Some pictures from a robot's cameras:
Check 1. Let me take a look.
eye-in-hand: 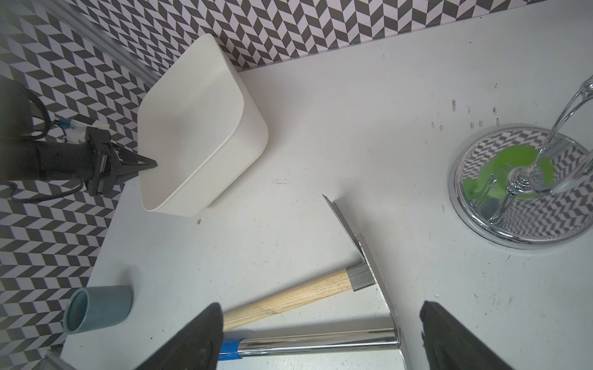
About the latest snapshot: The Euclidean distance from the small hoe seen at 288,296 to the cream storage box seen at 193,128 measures 440 millimeters.
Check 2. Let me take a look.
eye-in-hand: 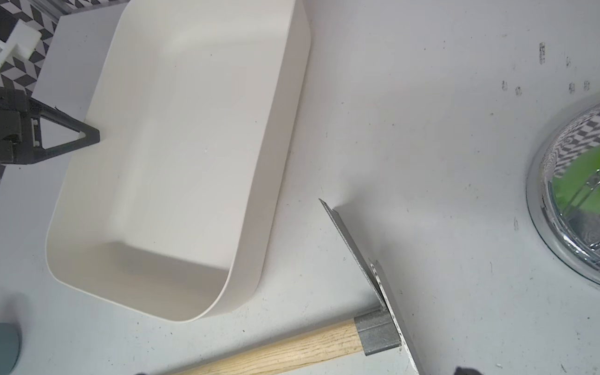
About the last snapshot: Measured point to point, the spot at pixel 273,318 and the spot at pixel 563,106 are 318 millimeters apart.
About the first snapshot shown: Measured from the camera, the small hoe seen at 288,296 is 307 millimeters away.
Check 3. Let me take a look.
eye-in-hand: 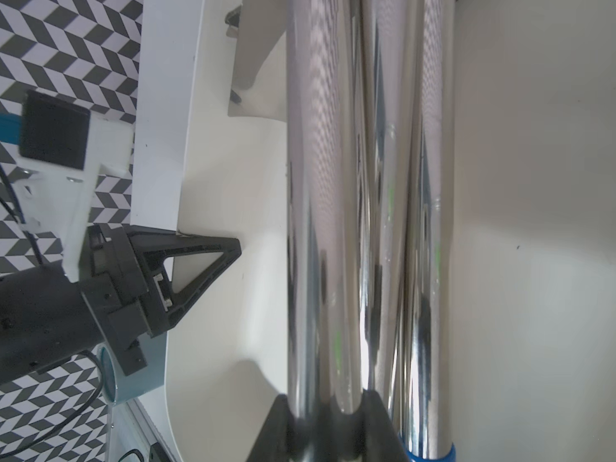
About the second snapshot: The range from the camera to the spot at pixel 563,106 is 301 millimeters.
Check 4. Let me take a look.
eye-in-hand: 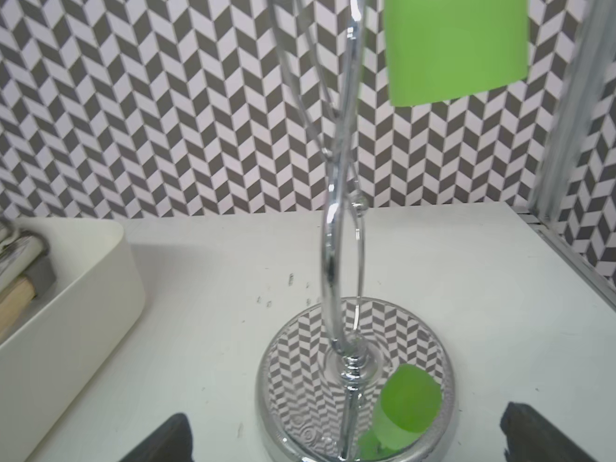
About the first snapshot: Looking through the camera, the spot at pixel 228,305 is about 351 millimeters away.
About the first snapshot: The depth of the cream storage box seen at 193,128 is 519 millimeters.
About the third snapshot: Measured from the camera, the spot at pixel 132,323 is 175 millimeters away.
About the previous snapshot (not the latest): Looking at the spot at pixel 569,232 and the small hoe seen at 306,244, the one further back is the spot at pixel 569,232.
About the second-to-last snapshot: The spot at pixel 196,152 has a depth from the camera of 192 millimeters.
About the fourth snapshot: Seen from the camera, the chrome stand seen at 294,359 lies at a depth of 233 millimeters.
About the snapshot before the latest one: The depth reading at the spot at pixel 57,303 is 163 millimeters.
